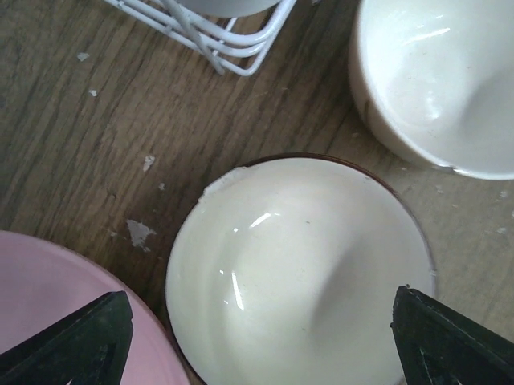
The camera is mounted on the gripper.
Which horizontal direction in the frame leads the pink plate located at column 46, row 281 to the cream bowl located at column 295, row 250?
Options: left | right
right
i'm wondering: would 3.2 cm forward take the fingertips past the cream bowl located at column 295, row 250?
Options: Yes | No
No
